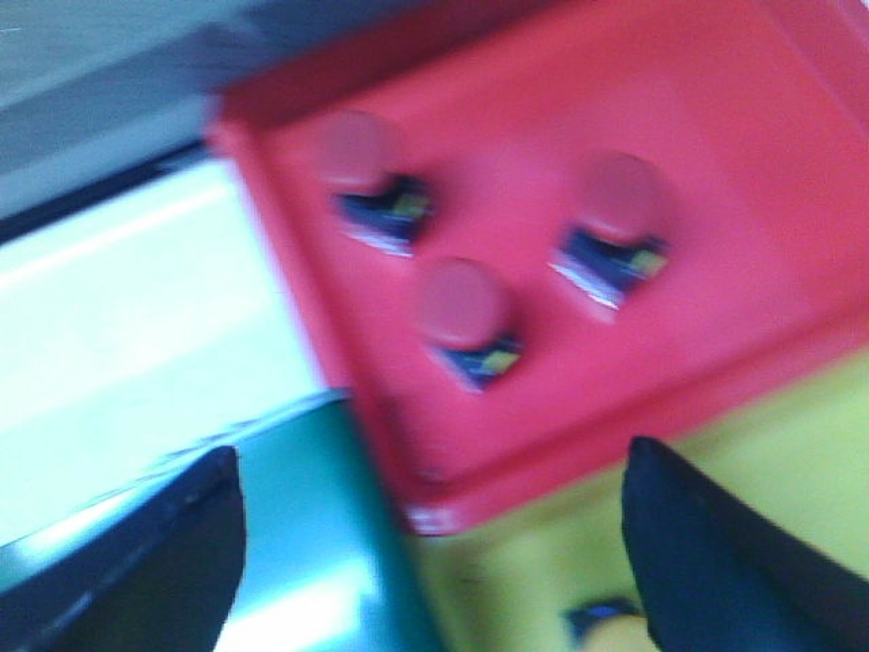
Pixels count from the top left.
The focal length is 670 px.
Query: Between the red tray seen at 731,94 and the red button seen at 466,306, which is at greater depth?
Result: the red tray
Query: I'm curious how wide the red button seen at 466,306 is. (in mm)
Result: approximately 36 mm
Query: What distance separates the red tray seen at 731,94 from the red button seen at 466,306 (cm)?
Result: approximately 21 cm
